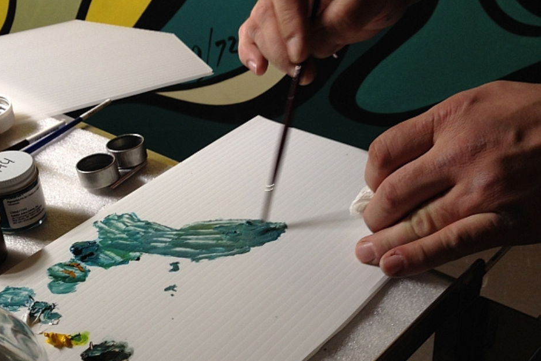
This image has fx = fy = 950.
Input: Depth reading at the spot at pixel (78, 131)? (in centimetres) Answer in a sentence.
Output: Its depth is about 92.3 cm.
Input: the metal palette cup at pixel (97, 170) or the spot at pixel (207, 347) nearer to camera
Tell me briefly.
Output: Looks like the spot at pixel (207, 347).
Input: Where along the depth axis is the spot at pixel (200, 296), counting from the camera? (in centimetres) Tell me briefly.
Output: Roughly 69.3 cm from the viewpoint.
